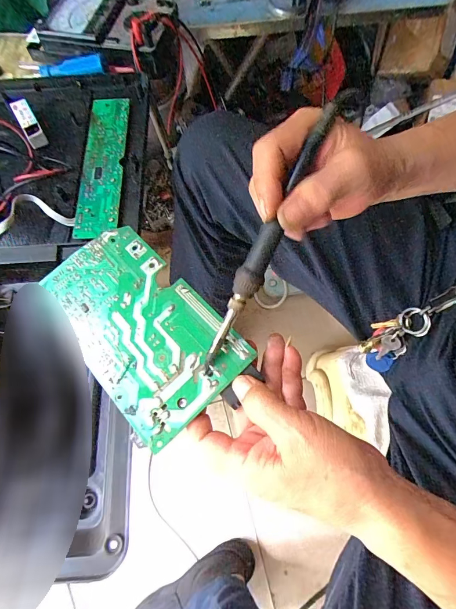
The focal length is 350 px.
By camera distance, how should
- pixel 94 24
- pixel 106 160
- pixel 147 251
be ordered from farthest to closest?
pixel 94 24 → pixel 106 160 → pixel 147 251

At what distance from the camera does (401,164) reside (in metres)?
0.271

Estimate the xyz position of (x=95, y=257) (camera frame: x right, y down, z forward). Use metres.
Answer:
(-0.122, -0.044, 0.323)

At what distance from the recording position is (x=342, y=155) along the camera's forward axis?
0.239 m

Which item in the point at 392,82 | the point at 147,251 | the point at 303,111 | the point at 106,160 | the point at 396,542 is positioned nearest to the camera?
the point at 396,542

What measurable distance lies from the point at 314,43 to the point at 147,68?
30.2 cm

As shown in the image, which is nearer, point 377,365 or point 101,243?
point 101,243

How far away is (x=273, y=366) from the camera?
27.9cm

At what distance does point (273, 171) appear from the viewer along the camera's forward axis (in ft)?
0.766

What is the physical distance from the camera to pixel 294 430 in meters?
0.218

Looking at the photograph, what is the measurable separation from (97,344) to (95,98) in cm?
35.4

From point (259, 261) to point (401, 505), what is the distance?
17.6cm

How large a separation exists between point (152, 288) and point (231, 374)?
0.340 ft

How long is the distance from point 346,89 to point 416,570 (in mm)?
970

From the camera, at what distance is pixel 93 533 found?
267 mm

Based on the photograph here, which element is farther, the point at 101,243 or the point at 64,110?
the point at 64,110

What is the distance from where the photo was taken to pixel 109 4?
0.476 meters

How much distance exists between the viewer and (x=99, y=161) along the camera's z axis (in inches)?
16.32

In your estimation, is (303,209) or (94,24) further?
(94,24)

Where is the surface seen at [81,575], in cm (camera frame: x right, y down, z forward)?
(-10.0, 18.6, 24.0)

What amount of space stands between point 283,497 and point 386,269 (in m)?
0.291

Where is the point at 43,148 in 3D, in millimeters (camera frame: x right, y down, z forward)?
(-227, -191, 430)

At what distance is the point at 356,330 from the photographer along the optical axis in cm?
44.4
